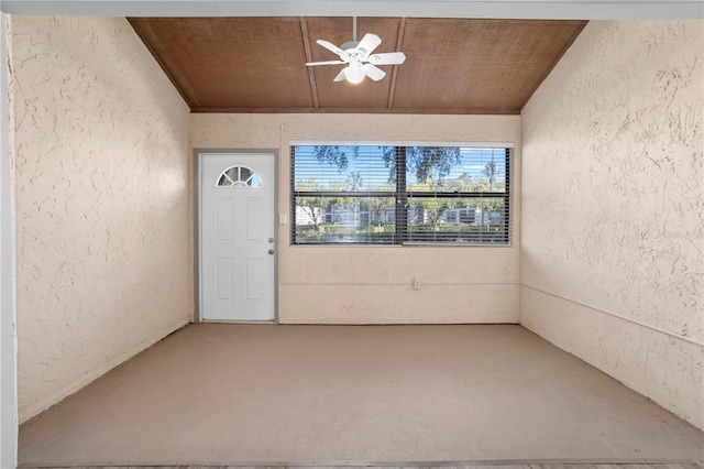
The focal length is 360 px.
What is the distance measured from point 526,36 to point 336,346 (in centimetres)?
339

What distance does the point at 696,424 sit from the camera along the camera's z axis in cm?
214

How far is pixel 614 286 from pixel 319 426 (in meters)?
2.48

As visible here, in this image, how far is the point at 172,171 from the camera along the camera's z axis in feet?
12.6

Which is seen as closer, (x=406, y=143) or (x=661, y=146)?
(x=661, y=146)

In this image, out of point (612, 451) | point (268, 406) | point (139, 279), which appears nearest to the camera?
point (612, 451)

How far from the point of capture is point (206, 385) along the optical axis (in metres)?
2.64

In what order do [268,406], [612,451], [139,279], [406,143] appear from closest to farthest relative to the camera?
1. [612,451]
2. [268,406]
3. [139,279]
4. [406,143]

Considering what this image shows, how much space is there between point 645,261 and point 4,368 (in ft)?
12.3

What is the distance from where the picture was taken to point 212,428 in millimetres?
2074

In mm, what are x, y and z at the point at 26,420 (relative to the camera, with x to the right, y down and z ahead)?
(-1946, 1109, 2133)

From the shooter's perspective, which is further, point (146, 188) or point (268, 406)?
point (146, 188)

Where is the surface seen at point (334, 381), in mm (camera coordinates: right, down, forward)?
(-130, 1117, 2711)

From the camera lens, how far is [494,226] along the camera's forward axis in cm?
434

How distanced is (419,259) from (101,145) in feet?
10.8

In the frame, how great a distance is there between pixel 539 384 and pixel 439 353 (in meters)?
0.87

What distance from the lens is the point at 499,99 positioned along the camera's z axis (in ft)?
13.3

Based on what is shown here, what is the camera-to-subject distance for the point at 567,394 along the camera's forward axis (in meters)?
2.52

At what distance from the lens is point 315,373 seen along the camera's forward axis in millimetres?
2850

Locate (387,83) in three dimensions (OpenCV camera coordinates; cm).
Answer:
(38, -162, 381)

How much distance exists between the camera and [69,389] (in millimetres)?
2480

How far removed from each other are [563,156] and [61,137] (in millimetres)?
4152
